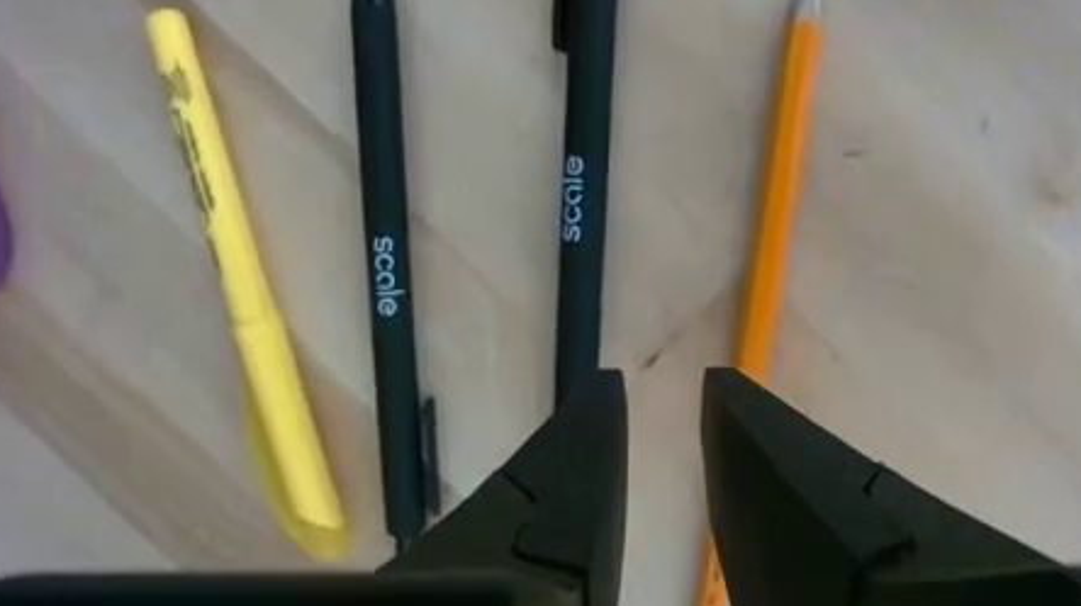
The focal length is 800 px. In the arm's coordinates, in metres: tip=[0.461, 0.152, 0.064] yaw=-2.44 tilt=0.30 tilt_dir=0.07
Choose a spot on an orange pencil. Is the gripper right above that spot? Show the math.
Orange pencil: at (768, 208)
Spot straight below the gripper: (730, 305)
Offset right in the picture ≈ 0.007 m
Offset up in the picture ≈ 0.023 m
Picture right, in the arm's axes = (cos(yaw), sin(yaw)) = (cos(-2.44), sin(-2.44)) = (-0.764, -0.645)
Picture up, in the arm's axes = (-sin(yaw), cos(yaw)) = (0.645, -0.764)
Move = offset right · picture right + offset up · picture up = 0.007 · (-0.764, -0.645) + 0.023 · (0.645, -0.764) = (0.009, -0.022) m
Target = tip + move = (0.461, 0.152) + (0.009, -0.022) = (0.470, 0.130) m
Distance to move = √(0.009² + (-0.022)²) = 0.024 m
Lined up (within 0.02 m)? 0.024 ≥ 0.02, so no
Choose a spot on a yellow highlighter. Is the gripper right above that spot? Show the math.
Yellow highlighter: at (247, 305)
Spot straight below the gripper: (730, 305)
Offset right in the picture ≈ -0.114 m
Offset up in the picture ≈ -0.003 m
Picture right, in the arm's axes = (cos(yaw), sin(yaw)) = (cos(-2.44), sin(-2.44)) = (-0.764, -0.645)
Picture up, in the arm's axes = (-sin(yaw), cos(yaw)) = (0.645, -0.764)
Move = offset right · picture right + offset up · picture up = -0.114 · (-0.764, -0.645) + (-0.003) · (0.645, -0.764) = (0.085, 0.076) m
Target = tip + move = (0.461, 0.152) + (0.085, 0.076) = (0.546, 0.228) m
Distance to move = √(0.085² + 0.076²) = 0.114 m
Lined up (within 0.02 m)? 0.114 ≥ 0.02, so no
